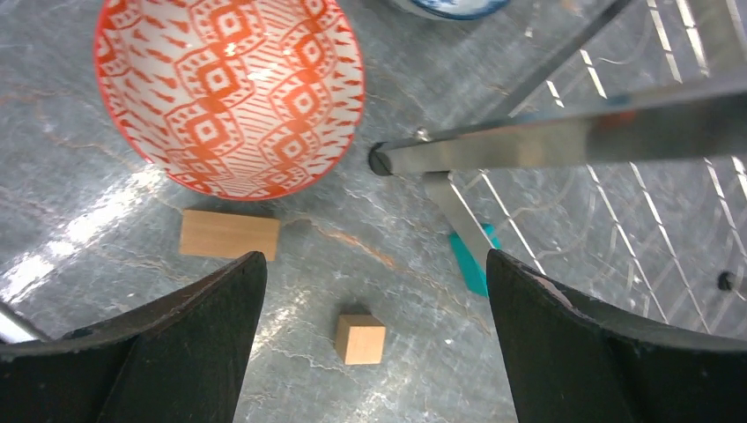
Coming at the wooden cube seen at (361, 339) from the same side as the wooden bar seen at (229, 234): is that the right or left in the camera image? left
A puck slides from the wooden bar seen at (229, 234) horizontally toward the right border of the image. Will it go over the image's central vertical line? yes
